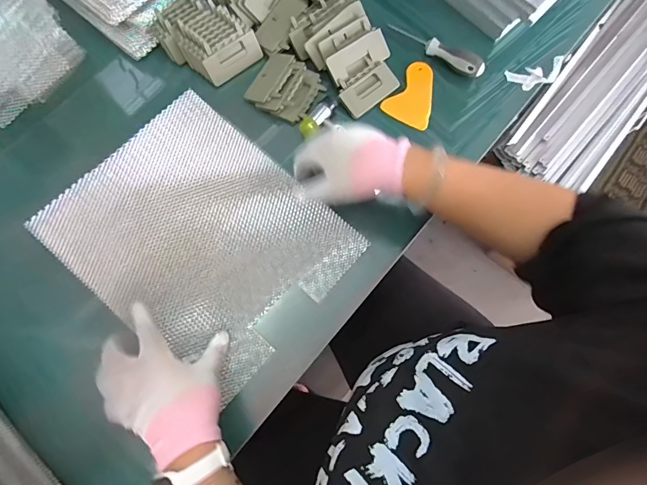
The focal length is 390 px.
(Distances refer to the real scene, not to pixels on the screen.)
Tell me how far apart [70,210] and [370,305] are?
478 millimetres

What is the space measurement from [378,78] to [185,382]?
0.464m

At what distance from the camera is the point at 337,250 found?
49.8 centimetres

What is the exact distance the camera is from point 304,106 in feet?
1.806

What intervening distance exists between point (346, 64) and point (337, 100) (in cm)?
5.2

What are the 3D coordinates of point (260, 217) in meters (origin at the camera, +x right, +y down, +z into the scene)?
(-0.083, -0.033, 0.515)

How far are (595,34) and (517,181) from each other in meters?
0.589

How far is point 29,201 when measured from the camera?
0.643 m

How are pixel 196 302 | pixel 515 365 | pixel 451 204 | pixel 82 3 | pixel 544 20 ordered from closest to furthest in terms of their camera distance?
pixel 515 365 < pixel 451 204 < pixel 196 302 < pixel 82 3 < pixel 544 20

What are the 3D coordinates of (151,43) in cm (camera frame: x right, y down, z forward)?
(-24.6, -28.6, 55.8)

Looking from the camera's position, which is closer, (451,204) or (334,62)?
(451,204)

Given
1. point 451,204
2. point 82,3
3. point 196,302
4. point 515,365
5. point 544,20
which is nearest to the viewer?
point 515,365

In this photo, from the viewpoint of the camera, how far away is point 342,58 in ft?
1.780

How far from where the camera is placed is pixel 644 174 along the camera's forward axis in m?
0.957

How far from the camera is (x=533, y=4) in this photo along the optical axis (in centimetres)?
51.8

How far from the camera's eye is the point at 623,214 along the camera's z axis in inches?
13.12

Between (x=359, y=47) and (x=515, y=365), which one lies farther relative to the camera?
(x=359, y=47)

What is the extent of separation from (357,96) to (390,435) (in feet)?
1.417

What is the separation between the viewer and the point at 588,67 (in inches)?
28.75

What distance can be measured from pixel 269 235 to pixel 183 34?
29.8 cm

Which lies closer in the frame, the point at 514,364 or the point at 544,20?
the point at 514,364

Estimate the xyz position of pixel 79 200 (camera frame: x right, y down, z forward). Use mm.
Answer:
(-309, -53, 493)

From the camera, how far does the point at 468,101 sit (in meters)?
0.710
